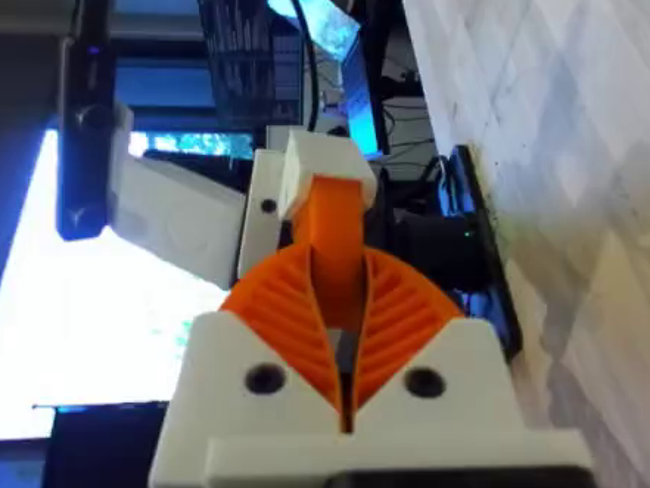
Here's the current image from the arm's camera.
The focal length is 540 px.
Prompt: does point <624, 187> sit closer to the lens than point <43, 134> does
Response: yes

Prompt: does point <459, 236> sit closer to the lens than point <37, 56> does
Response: yes

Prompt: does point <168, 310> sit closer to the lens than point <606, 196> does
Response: no

